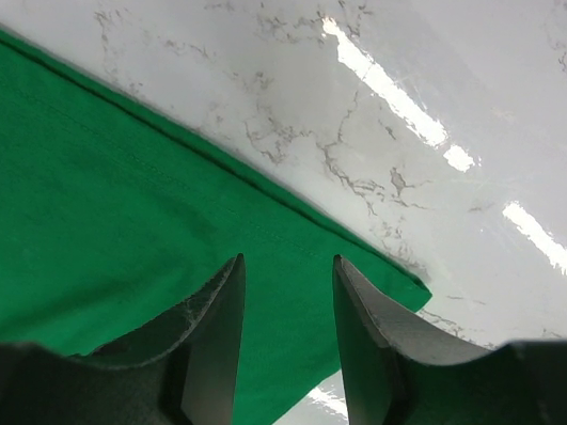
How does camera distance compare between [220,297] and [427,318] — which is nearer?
[220,297]

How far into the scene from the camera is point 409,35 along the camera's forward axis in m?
0.149

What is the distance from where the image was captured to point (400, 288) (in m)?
0.192

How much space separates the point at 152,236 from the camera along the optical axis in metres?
0.185

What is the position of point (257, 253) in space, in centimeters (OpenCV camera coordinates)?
(-1.1, 1.9, 19.0)

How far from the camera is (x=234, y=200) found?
0.177m

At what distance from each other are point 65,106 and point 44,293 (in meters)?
0.093

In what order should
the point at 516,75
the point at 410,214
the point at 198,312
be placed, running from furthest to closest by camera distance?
1. the point at 410,214
2. the point at 516,75
3. the point at 198,312

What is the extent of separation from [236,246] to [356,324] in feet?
0.328

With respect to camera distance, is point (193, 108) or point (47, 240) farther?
point (47, 240)

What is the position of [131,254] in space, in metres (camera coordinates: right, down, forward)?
(-0.068, 0.019, 0.189)

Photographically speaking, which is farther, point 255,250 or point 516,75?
point 255,250

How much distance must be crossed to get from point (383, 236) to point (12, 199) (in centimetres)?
16.0

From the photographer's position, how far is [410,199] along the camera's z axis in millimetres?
180

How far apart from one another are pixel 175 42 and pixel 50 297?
13.3 cm

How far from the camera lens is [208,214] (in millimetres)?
180

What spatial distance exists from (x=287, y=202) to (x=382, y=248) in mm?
50

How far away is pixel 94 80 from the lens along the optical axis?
155mm

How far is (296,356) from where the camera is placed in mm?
219

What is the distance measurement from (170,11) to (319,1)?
0.052 m

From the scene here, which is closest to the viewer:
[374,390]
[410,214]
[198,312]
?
[374,390]

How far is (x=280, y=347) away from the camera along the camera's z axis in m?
0.217

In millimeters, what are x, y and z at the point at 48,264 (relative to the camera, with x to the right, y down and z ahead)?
(-106, 23, 190)
